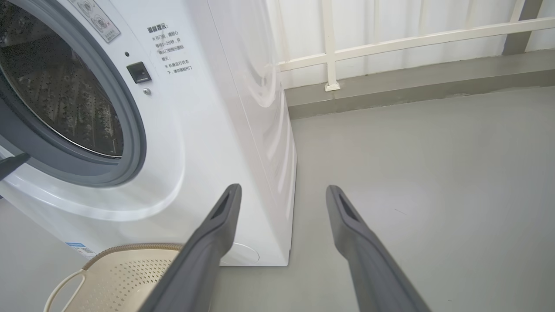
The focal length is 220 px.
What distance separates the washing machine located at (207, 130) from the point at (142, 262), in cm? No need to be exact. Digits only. 42
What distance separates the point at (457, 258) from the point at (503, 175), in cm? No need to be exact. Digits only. 30
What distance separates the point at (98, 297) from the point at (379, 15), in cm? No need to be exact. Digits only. 131
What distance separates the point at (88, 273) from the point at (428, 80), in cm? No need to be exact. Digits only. 131
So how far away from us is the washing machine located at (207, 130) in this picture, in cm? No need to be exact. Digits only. 27
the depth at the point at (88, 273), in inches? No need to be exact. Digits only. 18
